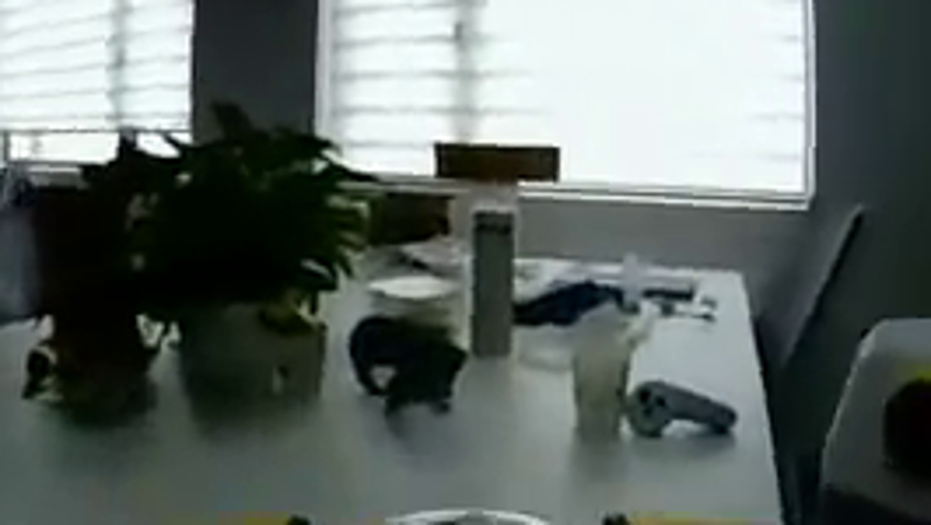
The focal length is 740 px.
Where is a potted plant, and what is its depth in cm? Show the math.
Pixel: (250, 222)
Edge pixels: (139, 226), (332, 290)
Size in pixels = √((332 − 139)² + (290 − 226)²) = 203 px
Real size ≈ 25.9 cm
Depth = focal length × real size ÷ size in pixels = 740 × 25.9 ÷ 203 = 94.4 cm
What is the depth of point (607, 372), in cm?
80.2
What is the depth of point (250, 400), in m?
0.872
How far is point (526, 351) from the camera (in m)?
1.136
